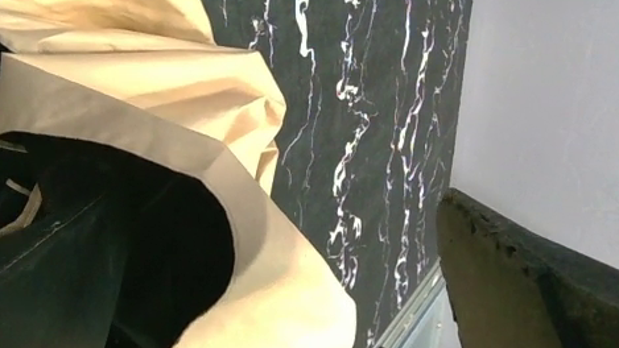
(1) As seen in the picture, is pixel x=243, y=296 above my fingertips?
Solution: No.
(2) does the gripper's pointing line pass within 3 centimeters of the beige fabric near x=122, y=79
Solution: No.
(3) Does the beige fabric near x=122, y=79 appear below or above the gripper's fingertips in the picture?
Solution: Above.
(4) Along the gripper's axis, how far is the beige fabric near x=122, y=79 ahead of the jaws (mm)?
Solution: 38 millimeters.
